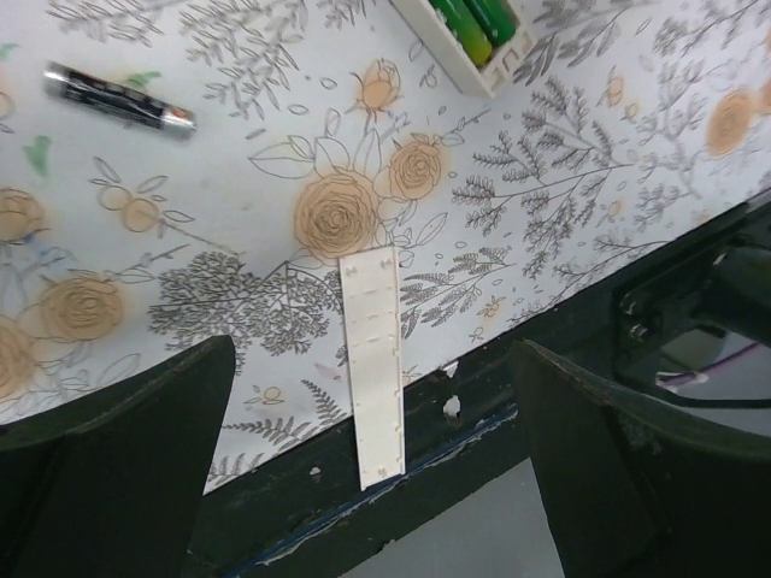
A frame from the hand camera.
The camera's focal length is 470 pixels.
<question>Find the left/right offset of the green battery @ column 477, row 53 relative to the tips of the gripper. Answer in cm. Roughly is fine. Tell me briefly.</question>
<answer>Close to 4cm right.</answer>
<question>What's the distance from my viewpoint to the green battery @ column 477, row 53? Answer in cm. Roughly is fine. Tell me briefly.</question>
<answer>18cm from the camera.</answer>
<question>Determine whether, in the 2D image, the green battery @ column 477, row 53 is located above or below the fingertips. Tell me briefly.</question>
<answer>The green battery @ column 477, row 53 appears above the fingertips in the 2D image.</answer>
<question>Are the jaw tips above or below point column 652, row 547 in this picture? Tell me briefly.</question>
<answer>The jaw tips appear above point column 652, row 547 in the picture.</answer>
